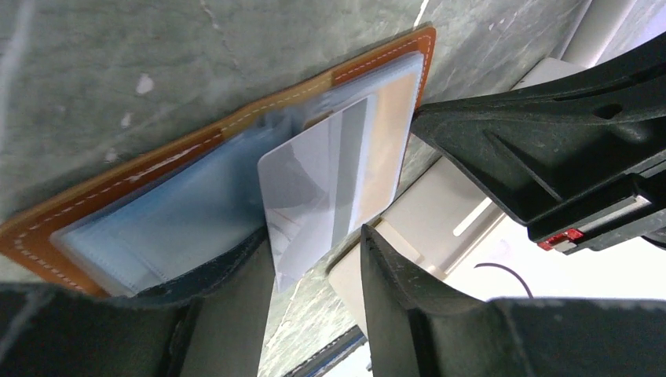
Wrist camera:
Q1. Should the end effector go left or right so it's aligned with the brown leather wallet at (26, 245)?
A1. Left

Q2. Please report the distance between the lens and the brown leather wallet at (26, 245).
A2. 0.084 metres

